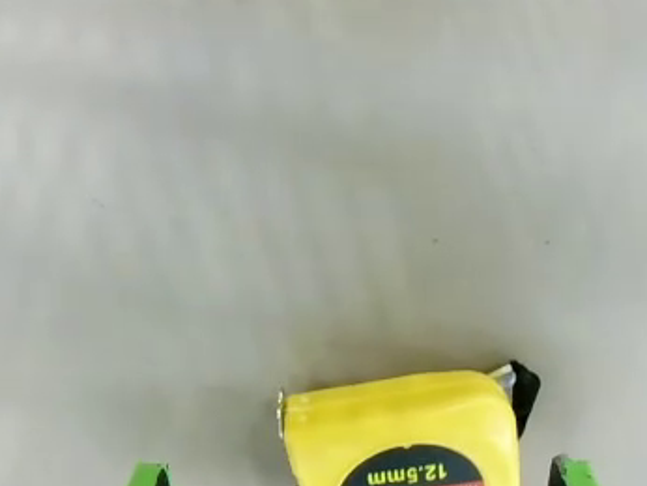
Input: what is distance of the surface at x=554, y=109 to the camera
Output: 15.2 centimetres.
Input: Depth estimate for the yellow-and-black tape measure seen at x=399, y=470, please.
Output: 15.5 centimetres.
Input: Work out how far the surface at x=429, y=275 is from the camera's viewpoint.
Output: 16.8 centimetres.
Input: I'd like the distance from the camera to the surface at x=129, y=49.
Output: 15.6 centimetres.
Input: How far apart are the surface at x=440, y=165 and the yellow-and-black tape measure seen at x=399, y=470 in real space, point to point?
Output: 7.3 centimetres.
